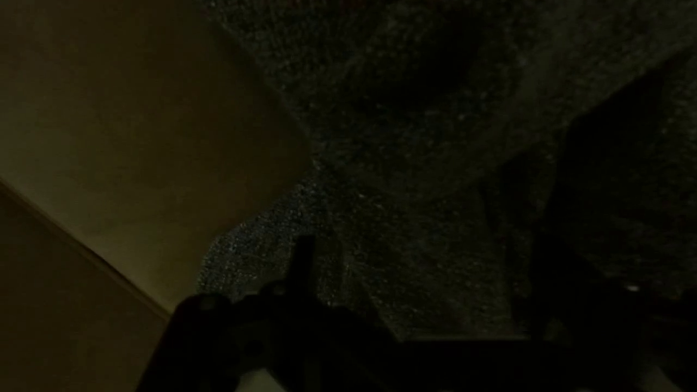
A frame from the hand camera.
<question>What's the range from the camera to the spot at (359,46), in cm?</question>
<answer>14</answer>
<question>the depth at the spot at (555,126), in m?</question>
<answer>0.15</answer>
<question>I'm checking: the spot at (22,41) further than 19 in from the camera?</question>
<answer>no</answer>
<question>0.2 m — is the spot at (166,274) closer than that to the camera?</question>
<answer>no</answer>
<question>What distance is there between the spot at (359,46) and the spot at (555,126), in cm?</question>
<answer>8</answer>
